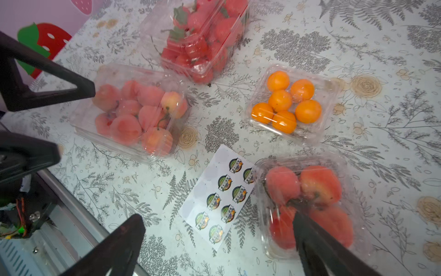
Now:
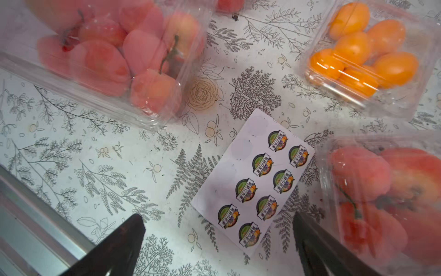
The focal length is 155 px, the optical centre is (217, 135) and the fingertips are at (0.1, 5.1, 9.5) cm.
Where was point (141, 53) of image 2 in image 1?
[147, 118]
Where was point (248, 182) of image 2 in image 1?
[215, 195]
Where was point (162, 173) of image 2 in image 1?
[161, 191]
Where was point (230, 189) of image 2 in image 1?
[203, 201]
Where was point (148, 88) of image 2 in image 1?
[149, 139]
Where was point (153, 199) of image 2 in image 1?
[155, 210]
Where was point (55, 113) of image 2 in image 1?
[100, 156]
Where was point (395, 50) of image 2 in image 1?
[306, 99]
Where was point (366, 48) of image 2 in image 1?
[286, 100]
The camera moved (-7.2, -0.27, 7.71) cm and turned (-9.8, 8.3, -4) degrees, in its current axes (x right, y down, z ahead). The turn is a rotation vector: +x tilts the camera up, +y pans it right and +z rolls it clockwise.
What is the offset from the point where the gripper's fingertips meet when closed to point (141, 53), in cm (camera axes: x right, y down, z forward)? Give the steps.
Match in image 1: (147, 118)
Lens distortion: small
Corrected for the turn = (147, 118) rotated by (9.8, -8.3, 4) degrees = (117, 81)
Disparity in y = 81 − 53 = 28 px
Pixels from centre = 81 − 135 = -54 px
Depth = (focal length × move down − pixels from centre × move ahead) ÷ disparity = (155 × (-0.27) − (-54) × 7.71) ÷ 28 = (-41.85 − (-416.34)) ÷ 28 = 374.49 ÷ 28 = 13.4 cm
Right of the camera ≈ -6.6 cm
Down from the camera ≈ -6.6 cm
From the fingertips = (right, down, depth) − fingertips = (-6.6, -6.6, 13.4) − (0.1, 5.1, 9.5) = (-6.7, -11.7, 3.9) cm
Would the fingertips close on that exact spot? no
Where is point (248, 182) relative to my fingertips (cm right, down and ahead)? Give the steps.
Match in image 1: (215, 195)
Lens distortion: small
Corrected for the turn = (215, 195) rotated by (9.8, -8.3, 4) degrees = (190, 166)
Disparity in x = 190 − 248 = -58 px
Pixels from centre = 190 − 217 = -27 px
Depth = (focal length × move right − pixels from centre × move ahead) ÷ disparity = (155 × (-7.2) − (-27) × 7.71) ÷ (-58) = (-1116 − (-208.17)) ÷ (-58) = -907.83 ÷ (-58) = 15.7 cm
Right of the camera ≈ 3.1 cm
Down from the camera ≈ 4.5 cm
From the fingertips = (right, down, depth) − fingertips = (3.1, 4.5, 15.7) − (0.1, 5.1, 9.5) = (3.0, -0.6, 6.2) cm
Would the fingertips close on that exact spot? no
